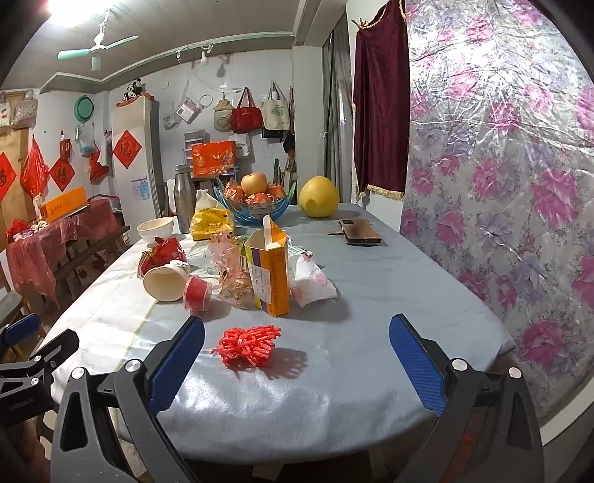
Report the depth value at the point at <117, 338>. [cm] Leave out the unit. 24.5
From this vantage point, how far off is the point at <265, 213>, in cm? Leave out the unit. 65.1
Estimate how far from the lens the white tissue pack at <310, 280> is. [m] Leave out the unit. 0.341
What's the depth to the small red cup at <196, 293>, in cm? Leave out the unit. 30.0
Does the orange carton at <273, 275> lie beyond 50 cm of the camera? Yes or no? no
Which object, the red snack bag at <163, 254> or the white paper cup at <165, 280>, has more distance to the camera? red snack bag
